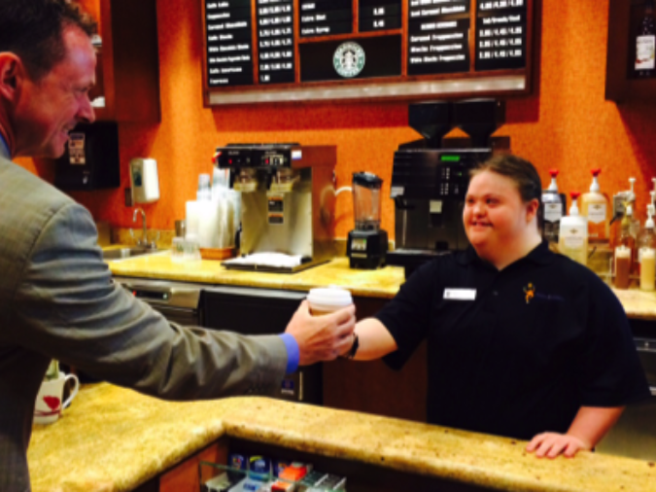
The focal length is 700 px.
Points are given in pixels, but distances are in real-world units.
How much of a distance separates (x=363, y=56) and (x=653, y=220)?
172 centimetres

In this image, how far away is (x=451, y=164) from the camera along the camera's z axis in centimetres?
305

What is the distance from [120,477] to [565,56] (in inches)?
119

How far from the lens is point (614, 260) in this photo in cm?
310

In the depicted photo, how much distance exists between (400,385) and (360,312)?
0.41 m

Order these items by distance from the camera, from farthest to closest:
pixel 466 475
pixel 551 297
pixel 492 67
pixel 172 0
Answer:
pixel 172 0 > pixel 492 67 > pixel 551 297 > pixel 466 475

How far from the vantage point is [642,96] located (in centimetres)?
320

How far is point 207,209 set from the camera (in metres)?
3.93

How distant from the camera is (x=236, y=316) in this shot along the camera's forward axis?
334 centimetres

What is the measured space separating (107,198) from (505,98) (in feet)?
9.02

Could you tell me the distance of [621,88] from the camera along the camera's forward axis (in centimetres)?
310

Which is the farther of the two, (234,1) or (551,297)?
(234,1)

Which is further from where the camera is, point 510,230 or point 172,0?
point 172,0

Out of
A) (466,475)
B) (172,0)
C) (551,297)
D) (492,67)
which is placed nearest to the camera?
(466,475)

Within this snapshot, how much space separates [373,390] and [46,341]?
2428 millimetres

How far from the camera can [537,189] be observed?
2.10 metres

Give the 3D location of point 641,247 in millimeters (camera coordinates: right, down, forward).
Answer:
(1405, 7, 3130)

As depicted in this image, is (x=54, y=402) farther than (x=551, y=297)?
No

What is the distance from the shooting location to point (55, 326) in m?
0.98

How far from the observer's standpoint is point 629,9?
3.03m

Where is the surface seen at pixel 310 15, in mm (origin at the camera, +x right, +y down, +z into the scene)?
(-99, -1306, 3937)

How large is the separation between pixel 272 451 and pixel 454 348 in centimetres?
70

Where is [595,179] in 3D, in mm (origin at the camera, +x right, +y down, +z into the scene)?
(1216, -303, 3181)
